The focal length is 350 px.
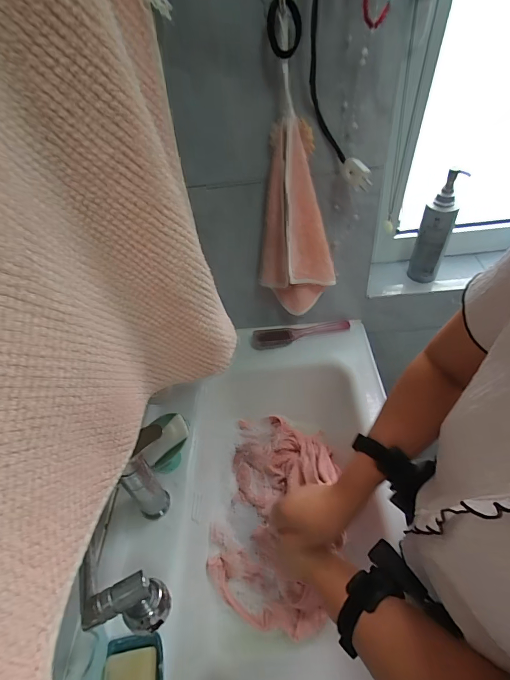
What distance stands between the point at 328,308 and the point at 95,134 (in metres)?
0.629

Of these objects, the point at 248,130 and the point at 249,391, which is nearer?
the point at 248,130

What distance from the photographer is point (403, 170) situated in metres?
0.656

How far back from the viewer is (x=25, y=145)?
221 millimetres

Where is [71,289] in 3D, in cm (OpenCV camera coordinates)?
(-12.7, -3.5, 24.9)

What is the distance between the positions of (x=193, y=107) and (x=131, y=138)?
0.345 m

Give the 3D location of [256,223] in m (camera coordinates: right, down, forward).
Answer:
(0.004, -0.214, 0.654)

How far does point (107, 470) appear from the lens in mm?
284

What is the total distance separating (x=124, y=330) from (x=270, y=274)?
40.0cm

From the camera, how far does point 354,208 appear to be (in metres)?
0.637

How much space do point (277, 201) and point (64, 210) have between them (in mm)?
413

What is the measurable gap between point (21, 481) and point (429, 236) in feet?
2.559

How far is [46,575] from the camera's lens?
0.205 meters

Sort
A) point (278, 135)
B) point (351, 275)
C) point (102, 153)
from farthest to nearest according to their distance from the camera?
point (351, 275)
point (278, 135)
point (102, 153)

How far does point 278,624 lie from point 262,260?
2.090 feet

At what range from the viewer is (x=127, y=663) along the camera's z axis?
445 millimetres

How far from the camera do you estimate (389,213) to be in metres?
0.691

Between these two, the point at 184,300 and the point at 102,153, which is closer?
the point at 102,153

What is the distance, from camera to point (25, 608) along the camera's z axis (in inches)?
7.32

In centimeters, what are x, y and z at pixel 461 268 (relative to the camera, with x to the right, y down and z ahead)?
(53.1, -18.3, 88.3)

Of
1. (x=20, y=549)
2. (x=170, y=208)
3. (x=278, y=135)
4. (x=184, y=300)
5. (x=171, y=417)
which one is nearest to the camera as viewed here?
(x=20, y=549)

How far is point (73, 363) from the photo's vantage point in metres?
0.246

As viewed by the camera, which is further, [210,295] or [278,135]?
[278,135]
